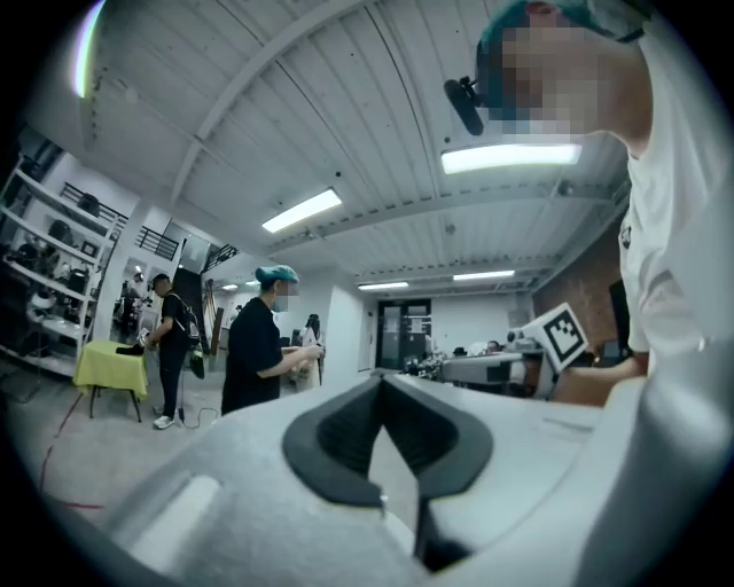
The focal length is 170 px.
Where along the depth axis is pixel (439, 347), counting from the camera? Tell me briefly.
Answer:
The camera sees pixel (439, 347) at a depth of 5.04 meters.
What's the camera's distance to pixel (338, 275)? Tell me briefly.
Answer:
Along the camera's viewing axis, pixel (338, 275) is 4.39 meters out.
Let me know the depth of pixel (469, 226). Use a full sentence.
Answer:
Seen from the camera, pixel (469, 226) lies at a depth of 2.55 meters.
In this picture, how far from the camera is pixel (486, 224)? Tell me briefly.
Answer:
The distance between the lens and pixel (486, 224) is 2.43 meters.
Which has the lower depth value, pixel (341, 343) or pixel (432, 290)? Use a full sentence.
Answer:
In this photo, of pixel (341, 343) and pixel (432, 290), the one closer to the camera is pixel (341, 343).
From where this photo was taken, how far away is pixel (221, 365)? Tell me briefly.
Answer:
The camera is separated from pixel (221, 365) by 3.11 meters.
